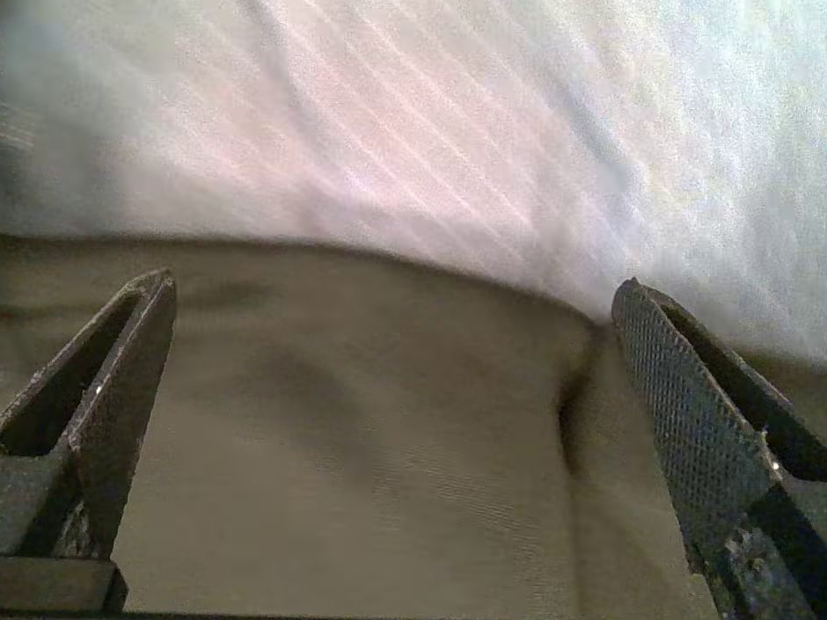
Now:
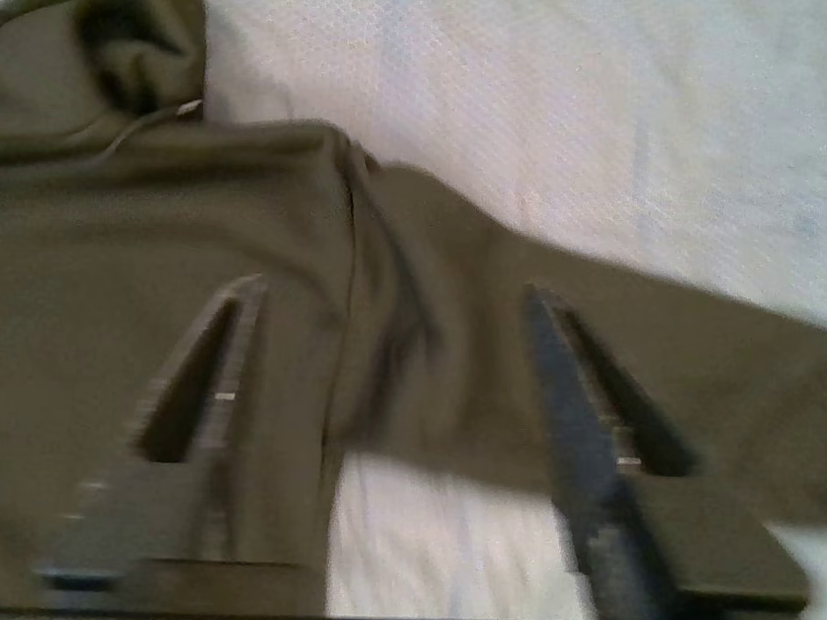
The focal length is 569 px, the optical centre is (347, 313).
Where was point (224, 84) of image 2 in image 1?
out of view
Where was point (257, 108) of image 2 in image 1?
out of view
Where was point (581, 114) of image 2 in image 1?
out of view
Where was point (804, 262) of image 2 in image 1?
out of view
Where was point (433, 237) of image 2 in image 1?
out of view
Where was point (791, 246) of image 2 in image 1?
out of view
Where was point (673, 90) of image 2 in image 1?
out of view
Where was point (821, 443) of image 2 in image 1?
out of view
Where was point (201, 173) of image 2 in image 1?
out of view
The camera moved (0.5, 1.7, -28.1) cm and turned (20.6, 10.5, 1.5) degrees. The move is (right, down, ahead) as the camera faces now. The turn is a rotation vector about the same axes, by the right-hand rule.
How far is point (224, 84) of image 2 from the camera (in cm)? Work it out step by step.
In image 1: out of view, so can't triangulate
Estimated depth ≈ 44.3 cm
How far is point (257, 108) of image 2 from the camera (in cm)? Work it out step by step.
In image 1: out of view, so can't triangulate
Estimated depth ≈ 44.2 cm
